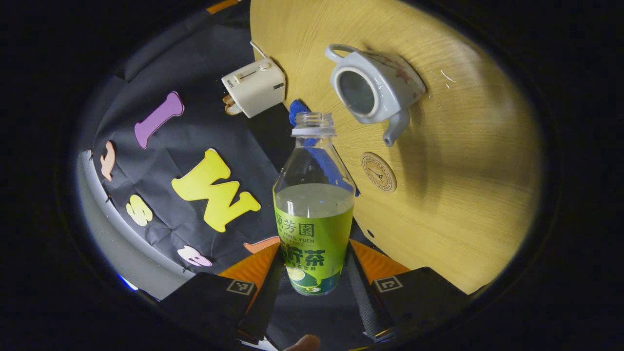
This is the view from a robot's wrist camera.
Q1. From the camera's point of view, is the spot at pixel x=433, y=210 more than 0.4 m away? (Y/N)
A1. N

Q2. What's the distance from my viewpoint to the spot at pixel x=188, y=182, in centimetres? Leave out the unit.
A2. 53.4

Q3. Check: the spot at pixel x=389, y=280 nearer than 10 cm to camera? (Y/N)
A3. Y

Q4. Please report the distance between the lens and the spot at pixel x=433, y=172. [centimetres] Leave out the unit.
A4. 15.3

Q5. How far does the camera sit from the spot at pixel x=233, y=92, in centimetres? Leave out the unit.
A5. 29.6

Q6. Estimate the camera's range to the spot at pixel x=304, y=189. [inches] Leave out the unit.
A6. 3.7

